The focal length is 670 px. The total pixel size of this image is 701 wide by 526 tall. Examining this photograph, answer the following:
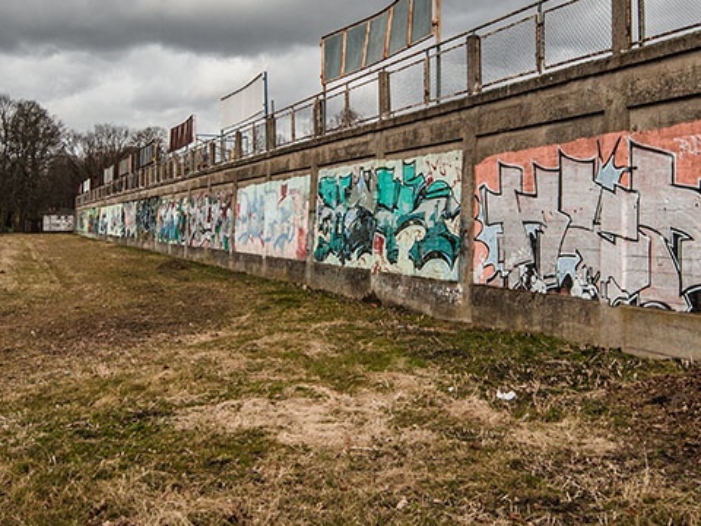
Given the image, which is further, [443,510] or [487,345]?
[487,345]

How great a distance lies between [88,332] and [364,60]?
34.8 feet

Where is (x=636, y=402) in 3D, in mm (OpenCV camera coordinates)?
(2913, 1400, 7020)

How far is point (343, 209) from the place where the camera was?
17713mm

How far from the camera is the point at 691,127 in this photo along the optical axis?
8591 millimetres

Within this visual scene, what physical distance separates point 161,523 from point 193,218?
29631 millimetres

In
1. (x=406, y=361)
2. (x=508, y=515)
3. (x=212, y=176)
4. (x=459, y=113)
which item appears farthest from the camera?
(x=212, y=176)

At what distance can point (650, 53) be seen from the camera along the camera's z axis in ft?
29.6

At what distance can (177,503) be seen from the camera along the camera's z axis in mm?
4887

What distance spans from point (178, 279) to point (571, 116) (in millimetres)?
15711

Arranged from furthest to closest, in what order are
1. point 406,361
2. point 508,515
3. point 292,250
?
point 292,250, point 406,361, point 508,515

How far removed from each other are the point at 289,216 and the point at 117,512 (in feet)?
55.4

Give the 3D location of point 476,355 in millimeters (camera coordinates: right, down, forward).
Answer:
(1805, 1295, 9775)

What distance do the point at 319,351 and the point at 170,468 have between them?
16.0ft

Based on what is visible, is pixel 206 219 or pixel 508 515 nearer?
pixel 508 515

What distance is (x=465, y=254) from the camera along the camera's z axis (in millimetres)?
12834

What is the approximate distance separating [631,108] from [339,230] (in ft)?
31.6

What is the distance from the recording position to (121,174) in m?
56.9

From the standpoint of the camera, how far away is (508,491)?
504 centimetres

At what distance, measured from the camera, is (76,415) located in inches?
278

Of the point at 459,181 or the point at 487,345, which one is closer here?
the point at 487,345

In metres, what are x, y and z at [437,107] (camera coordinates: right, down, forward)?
(1.80, -3.23, 13.64)

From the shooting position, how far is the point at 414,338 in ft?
37.4
